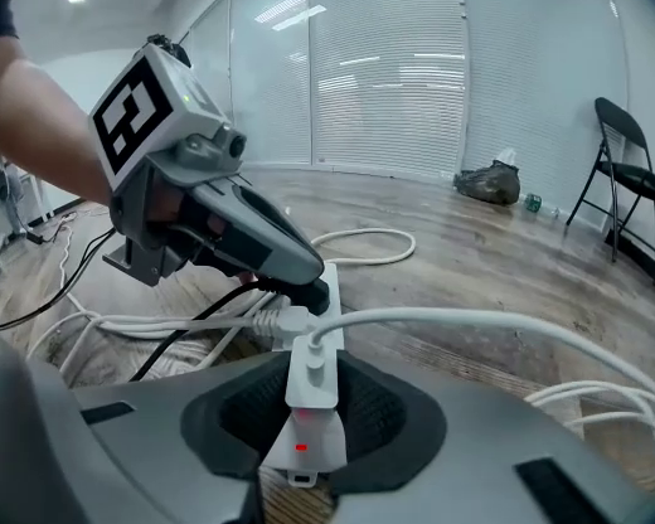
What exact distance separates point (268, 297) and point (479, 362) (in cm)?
24.1

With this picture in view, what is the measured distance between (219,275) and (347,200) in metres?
0.482

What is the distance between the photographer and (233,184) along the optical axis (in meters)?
0.138

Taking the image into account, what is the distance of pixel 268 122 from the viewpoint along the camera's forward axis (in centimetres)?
153.4

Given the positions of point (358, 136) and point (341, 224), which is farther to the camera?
point (358, 136)

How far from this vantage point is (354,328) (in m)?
0.193

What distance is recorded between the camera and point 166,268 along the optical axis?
0.410 ft

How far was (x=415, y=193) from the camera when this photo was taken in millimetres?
772

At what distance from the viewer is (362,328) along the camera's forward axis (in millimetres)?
193

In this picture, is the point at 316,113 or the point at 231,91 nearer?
the point at 316,113

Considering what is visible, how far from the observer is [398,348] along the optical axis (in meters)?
0.172

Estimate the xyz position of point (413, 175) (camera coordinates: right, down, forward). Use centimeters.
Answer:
(57.6, -56.8, 113.9)

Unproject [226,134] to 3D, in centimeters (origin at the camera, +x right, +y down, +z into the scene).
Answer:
(-7.7, -9.9, 11.8)

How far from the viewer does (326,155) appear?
4.657ft

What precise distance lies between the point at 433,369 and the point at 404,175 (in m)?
1.296

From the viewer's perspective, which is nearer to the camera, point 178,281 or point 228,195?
point 228,195

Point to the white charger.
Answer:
(310, 373)

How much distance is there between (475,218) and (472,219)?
0.025 metres
